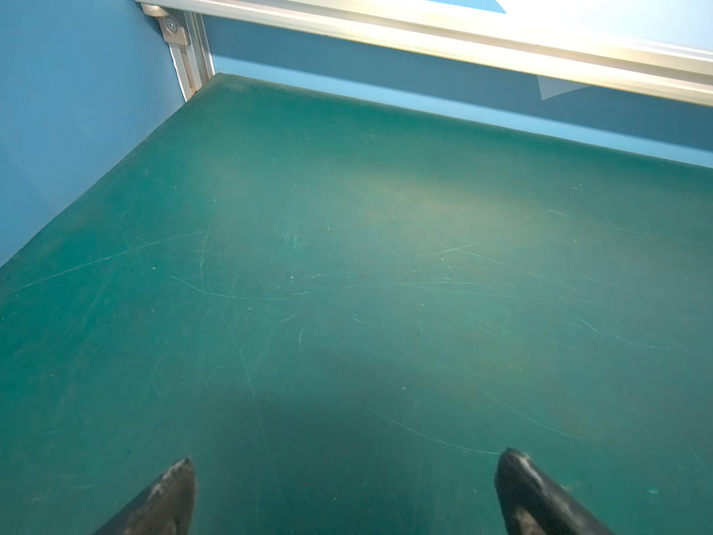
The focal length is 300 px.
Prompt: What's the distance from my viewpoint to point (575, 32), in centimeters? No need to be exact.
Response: ~28 centimeters

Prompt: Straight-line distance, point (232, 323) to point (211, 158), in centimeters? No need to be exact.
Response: ~16 centimeters

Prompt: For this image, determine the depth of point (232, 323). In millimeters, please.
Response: ~175 millimeters

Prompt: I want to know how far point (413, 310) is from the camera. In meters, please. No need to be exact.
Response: ~0.20 meters

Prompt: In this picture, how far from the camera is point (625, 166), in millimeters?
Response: ~336 millimeters

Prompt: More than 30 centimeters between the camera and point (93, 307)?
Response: no

